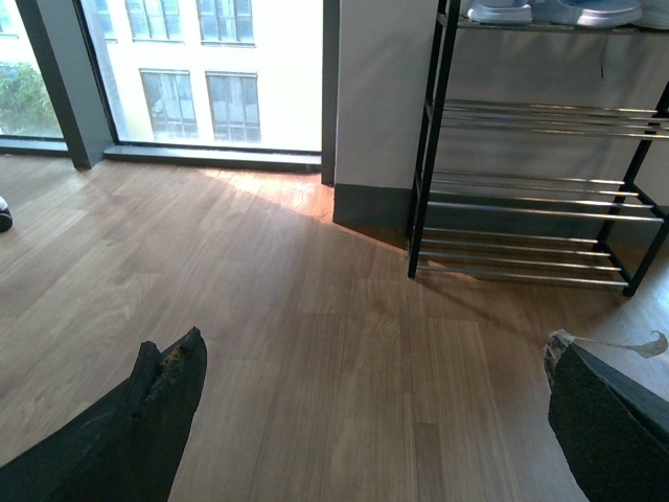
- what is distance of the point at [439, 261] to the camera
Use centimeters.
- 102.8 centimeters.
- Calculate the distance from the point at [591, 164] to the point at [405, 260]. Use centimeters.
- 55.8 centimeters.
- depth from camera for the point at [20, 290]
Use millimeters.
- 929 millimeters.
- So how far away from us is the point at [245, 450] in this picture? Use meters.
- 0.622 meters.
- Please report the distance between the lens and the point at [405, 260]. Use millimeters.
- 1026 millimeters.
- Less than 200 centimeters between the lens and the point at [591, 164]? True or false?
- True.
